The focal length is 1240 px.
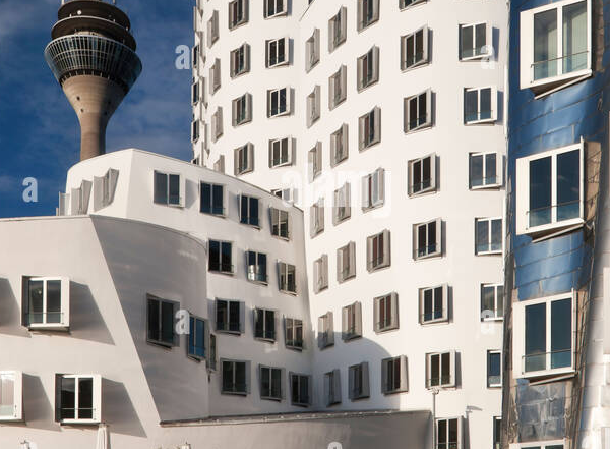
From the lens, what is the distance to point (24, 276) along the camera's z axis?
144 ft

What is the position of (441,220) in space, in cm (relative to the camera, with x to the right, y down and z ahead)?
(571, -17, 5150)

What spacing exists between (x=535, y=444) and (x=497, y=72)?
26691 millimetres

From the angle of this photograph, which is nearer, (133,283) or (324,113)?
(133,283)

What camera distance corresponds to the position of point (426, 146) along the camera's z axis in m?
52.6

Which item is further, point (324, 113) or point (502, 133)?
point (324, 113)

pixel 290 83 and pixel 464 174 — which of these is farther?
pixel 290 83

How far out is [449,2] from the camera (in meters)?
52.2

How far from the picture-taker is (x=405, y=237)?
53092 millimetres

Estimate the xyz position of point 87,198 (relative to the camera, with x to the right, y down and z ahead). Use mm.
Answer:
(-10609, -1290, 60871)

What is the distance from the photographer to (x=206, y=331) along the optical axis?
49.5m

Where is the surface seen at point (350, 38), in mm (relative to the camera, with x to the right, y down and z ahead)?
(2155, -8837, 58878)

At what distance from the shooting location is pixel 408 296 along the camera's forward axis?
173 ft

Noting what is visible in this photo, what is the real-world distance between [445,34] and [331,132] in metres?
10.1

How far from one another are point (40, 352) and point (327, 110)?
22432 millimetres

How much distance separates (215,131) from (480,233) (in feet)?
86.7

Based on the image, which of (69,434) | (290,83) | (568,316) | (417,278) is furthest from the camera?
(290,83)

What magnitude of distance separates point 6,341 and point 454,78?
69.3ft

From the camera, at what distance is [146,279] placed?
45.5m

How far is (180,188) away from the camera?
191 ft

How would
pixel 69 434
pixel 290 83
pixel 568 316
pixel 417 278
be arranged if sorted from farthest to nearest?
pixel 290 83
pixel 417 278
pixel 69 434
pixel 568 316

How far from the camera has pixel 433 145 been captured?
52.2 m

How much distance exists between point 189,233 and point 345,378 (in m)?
10.2
